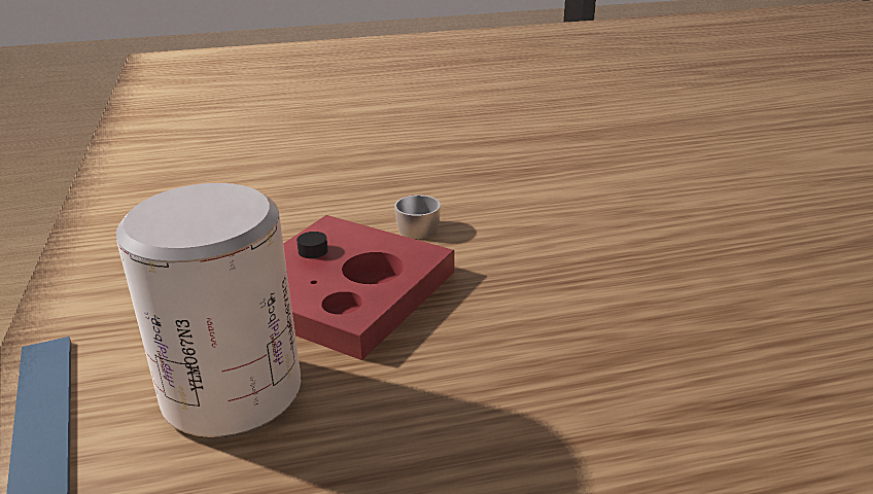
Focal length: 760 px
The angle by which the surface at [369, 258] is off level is 90 deg.
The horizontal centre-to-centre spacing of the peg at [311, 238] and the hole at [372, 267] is 4.7 cm.
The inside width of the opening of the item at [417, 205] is 3.1 cm.
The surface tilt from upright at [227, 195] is 90 deg.
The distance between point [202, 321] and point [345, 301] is 13.5 cm.
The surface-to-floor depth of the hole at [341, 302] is 0.9 cm.
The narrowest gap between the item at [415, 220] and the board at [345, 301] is 2.3 cm.
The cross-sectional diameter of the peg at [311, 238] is 2.0 cm.
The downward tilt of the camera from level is 30 deg.
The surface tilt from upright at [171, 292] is 0 deg.
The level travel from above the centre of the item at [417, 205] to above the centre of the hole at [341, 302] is 13.0 cm.
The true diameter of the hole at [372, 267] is 4.0 cm.
